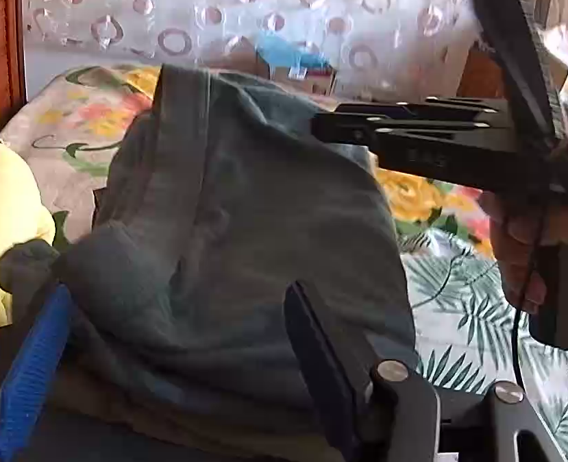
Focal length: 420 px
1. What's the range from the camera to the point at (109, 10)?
160.5 centimeters
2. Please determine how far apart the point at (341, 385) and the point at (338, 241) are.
11.0 centimeters
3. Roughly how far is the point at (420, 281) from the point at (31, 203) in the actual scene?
45.6 centimeters
